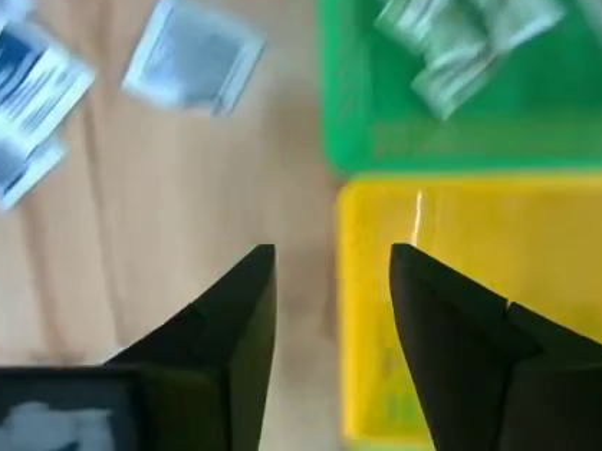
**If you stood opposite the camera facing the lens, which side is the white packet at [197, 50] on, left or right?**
Right.

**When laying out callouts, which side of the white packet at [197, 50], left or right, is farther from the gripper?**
Left.

